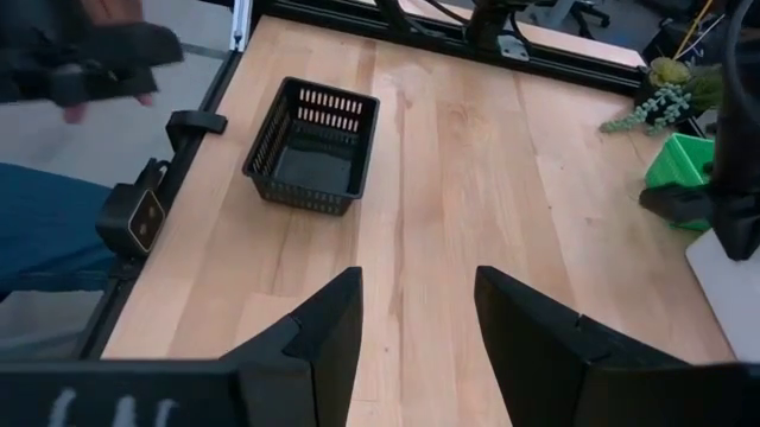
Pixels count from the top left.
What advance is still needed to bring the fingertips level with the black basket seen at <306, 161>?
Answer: Approx. 33.4cm
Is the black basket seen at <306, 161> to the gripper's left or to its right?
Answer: Left
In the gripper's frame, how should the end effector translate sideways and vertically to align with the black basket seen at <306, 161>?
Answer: Left by 9.8cm, down by 4.1cm
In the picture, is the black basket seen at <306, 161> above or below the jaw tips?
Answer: Above
